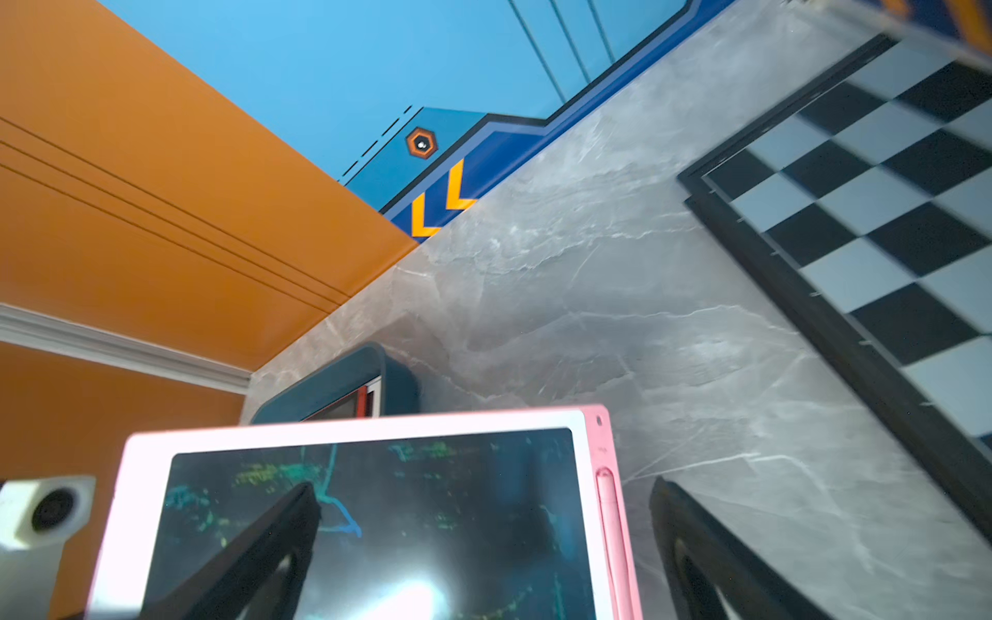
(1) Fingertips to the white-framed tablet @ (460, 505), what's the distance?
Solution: Approx. 10.9 cm
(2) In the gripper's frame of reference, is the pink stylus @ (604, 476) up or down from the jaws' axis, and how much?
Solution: 7.9 cm down
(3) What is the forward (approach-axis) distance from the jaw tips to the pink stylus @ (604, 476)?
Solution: Approx. 7.1 cm
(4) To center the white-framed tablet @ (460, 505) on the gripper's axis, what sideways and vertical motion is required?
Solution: 1.5 cm left and 8.9 cm down
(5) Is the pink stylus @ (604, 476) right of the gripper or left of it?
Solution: Right
